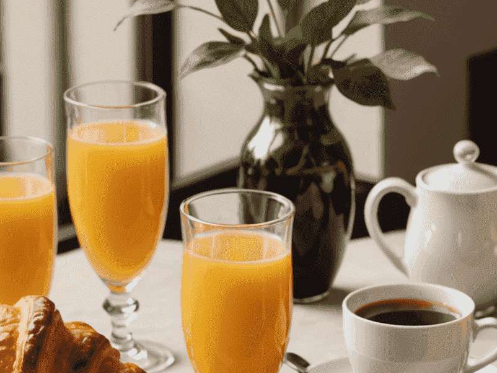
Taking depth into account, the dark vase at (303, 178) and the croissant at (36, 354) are forty centimetres apart.
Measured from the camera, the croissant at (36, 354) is one hundred forty-two centimetres away.
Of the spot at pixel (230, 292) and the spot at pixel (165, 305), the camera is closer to the spot at pixel (230, 292).
